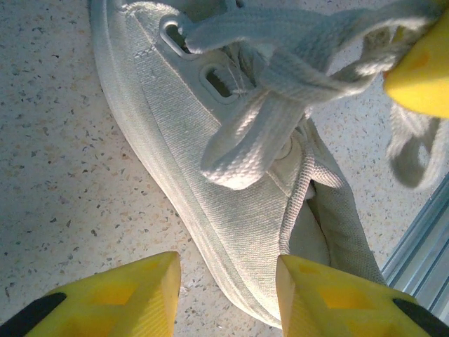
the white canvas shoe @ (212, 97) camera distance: 123 mm
